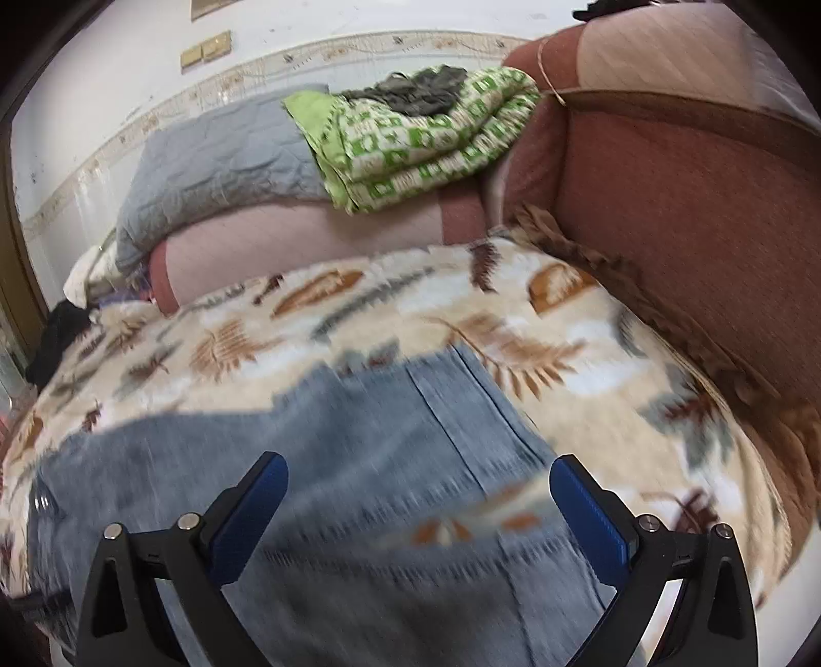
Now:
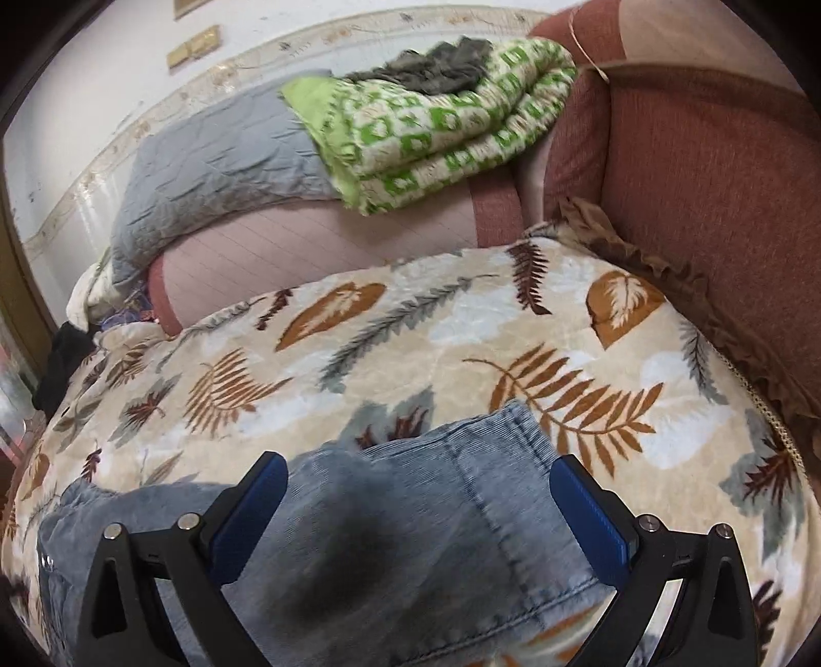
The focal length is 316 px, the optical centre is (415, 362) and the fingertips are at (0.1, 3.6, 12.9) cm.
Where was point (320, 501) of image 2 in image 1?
[308, 403]
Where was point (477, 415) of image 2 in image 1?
[432, 355]
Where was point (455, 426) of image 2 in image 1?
[414, 359]
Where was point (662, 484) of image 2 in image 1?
[582, 407]
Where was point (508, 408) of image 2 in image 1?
[454, 348]
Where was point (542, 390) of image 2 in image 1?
[483, 341]
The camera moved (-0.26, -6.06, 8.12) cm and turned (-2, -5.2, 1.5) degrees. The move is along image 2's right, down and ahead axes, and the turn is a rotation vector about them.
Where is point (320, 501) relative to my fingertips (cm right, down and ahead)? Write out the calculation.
In image 1: (308, 403)
Lens distortion: too large to triangulate
Depth by eye ≈ 18.0 cm
Right of the camera ≈ -6.0 cm
Down from the camera ≈ 8.8 cm
From the fingertips = (right, down, depth) - fingertips = (-6.0, 8.8, 18.0) - (0.1, 3.6, 12.9) = (-6.1, 5.2, 5.1) cm
Between the fingers? no
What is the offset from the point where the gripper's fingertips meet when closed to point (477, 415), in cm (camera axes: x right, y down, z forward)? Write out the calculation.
In image 1: (432, 355)
Lens distortion: small
With the camera's turn undone = (432, 355) rotated by (2, 5.2, -1.5) degrees = (461, 343)
Shift in y = 343 - 415 = -72 px
Pixels from centre = 343 - 362 = -19 px
Depth = (focal length · move down - pixels from centre · move ahead) / shift = (316 · (-6.06) - (-19) · 8.12) / (-72) = (-1914.96 - (-154.28)) / (-72) = -1760.68 / (-72) = 24.5 cm
Right of the camera ≈ 4.9 cm
Down from the camera ≈ 4.2 cm
From the fingertips = (right, down, depth) - fingertips = (4.9, 4.2, 24.5) - (0.1, 3.6, 12.9) = (4.8, 0.6, 11.6) cm
Between the fingers? no
